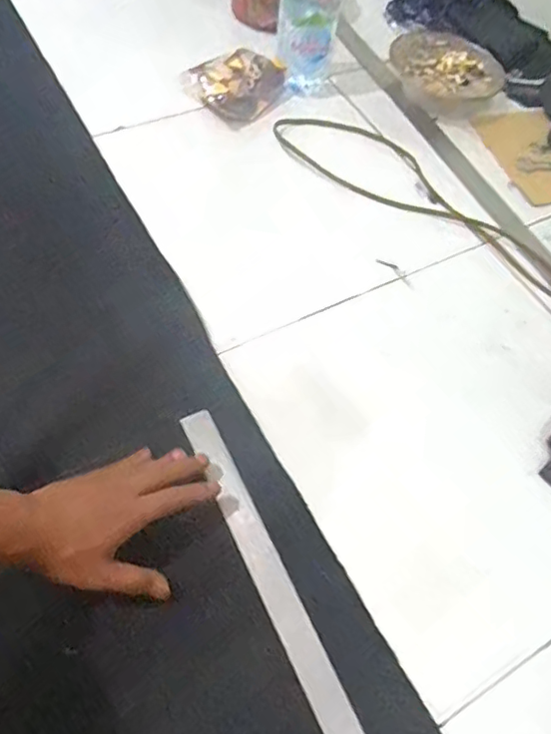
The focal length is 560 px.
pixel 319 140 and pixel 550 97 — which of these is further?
pixel 550 97

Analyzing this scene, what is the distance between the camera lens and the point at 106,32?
105.2 centimetres

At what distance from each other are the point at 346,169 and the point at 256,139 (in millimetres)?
135

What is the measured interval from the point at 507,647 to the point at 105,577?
1.150 feet

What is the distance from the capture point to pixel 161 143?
0.777 m

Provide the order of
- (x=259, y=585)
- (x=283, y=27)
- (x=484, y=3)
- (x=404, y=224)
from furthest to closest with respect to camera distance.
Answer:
1. (x=484, y=3)
2. (x=283, y=27)
3. (x=404, y=224)
4. (x=259, y=585)

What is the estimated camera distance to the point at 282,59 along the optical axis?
0.811 meters

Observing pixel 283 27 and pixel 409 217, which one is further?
pixel 283 27

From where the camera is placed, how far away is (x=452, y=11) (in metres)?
0.978

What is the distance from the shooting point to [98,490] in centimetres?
47.0

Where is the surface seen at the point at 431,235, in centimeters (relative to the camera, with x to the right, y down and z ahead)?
(20.2, -16.9, 72.2)

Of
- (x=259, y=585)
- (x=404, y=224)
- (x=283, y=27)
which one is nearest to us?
(x=259, y=585)

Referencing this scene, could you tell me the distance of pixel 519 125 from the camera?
860 millimetres

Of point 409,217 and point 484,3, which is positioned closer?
point 409,217

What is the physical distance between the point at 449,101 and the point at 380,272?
1.070 ft

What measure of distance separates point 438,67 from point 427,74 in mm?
35

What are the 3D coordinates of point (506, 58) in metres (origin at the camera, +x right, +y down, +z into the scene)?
(0.404, -0.541, 0.980)

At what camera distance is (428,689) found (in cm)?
47.2

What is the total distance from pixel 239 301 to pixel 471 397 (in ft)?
0.941

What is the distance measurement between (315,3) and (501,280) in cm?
45.3

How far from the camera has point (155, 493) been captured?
47.2 cm

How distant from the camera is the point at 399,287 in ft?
2.249

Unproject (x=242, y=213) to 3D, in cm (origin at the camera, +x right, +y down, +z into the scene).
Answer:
(-4.4, -20.0, 73.0)
